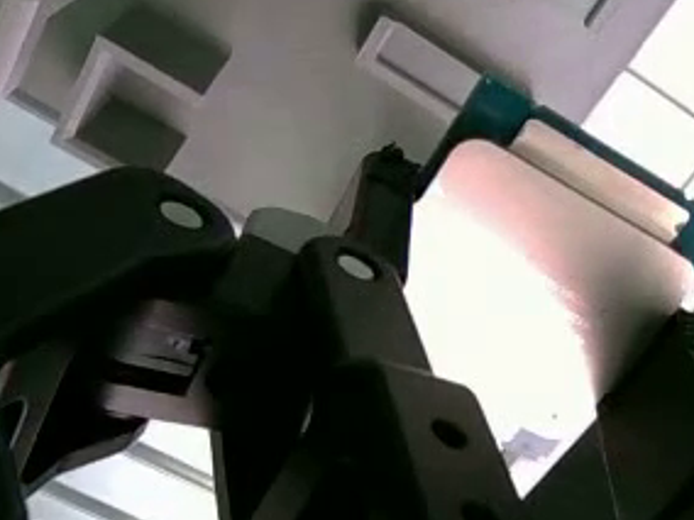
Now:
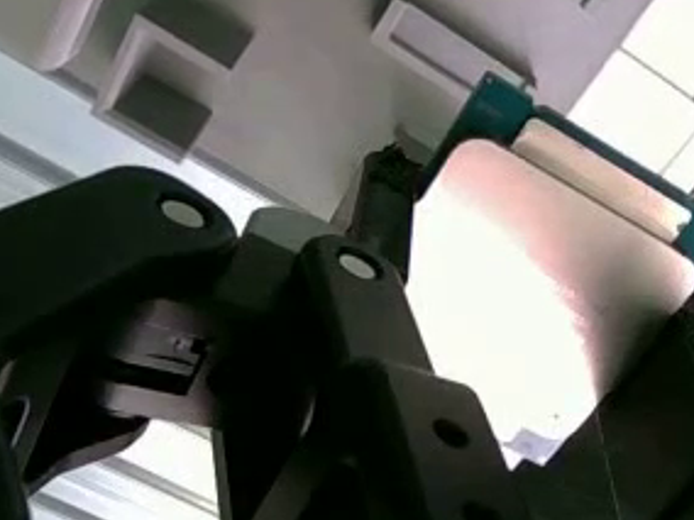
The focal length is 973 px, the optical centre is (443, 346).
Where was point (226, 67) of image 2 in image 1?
[197, 92]
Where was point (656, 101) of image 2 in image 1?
[665, 125]
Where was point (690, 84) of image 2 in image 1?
out of view
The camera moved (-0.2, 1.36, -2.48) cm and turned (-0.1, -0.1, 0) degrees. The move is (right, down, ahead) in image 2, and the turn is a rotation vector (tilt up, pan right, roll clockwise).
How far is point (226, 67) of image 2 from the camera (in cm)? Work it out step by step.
In image 1: (197, 92)
Lens distortion: small
With the camera's turn undone = (197, 92) rotated by (0.1, 0.1, 0) degrees = (199, 90)
Disparity in x = 199 - 226 = -27 px
Pixels from centre = 199 - 443 = -244 px
Depth = (focal length * move right - pixels from centre * move ahead) / disparity = (973 * (-0.2) - (-244) * (-2.48)) / (-27) = (-194.6 - 605.12) / (-27) = -799.72 / (-27) = 29.6 cm
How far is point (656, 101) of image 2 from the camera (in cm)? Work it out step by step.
In image 1: (665, 125)
Lens distortion: small
With the camera's turn undone = (665, 125) rotated by (0.1, 0.1, 0) degrees = (667, 123)
Disparity in y = 123 - 101 = 22 px
Pixels from centre = 123 - 346 = -223 px
Depth = (focal length * move down - pixels from centre * move ahead) / disparity = (973 * 1.36 - (-223) * (-2.48)) / 22 = (1323.28 - 553.04) / 22 = 770.24 / 22 = 35.0 cm
